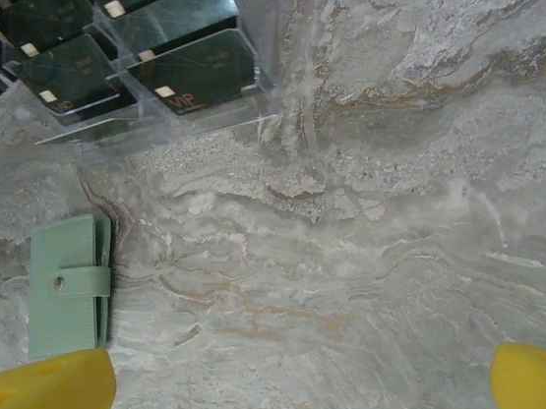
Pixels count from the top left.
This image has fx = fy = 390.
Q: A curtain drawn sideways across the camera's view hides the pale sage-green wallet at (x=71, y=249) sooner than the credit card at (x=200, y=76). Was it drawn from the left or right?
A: left
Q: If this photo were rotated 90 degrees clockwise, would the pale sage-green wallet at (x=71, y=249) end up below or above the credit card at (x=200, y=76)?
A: above
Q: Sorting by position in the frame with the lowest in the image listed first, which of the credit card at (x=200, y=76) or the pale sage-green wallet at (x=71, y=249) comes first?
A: the pale sage-green wallet
